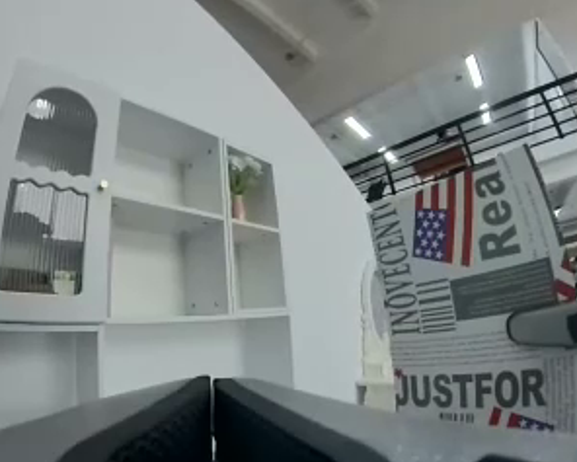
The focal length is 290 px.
Relative to the camera, is the spot at pixel (203, 106) farther off than the spot at pixel (418, 153)? Reply YES or NO.

NO

Identify whichever of the spot at pixel (170, 275) and the spot at pixel (0, 363) lies farther from the camera.

the spot at pixel (170, 275)

Estimate the extra distance from the camera to the spot at pixel (168, 34) compared with the spot at pixel (151, 135).

approximately 34.8 cm

Can you tell how far the spot at pixel (47, 197) is from the camera?

approximately 49.3 cm

What distance separates the spot at pixel (0, 363) from the spot at pixel (47, 197)?

approximately 46.6 cm

Report the point-to-point distance between the spot at pixel (203, 106) and the spot at pixel (170, 275).

approximately 84.2 cm

